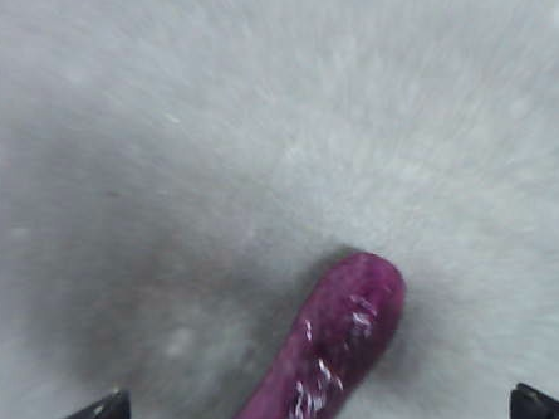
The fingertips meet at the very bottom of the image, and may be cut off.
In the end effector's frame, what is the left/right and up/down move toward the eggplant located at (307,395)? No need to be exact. left 1 centimetre, down 5 centimetres
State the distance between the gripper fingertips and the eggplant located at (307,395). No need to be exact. ~11 centimetres
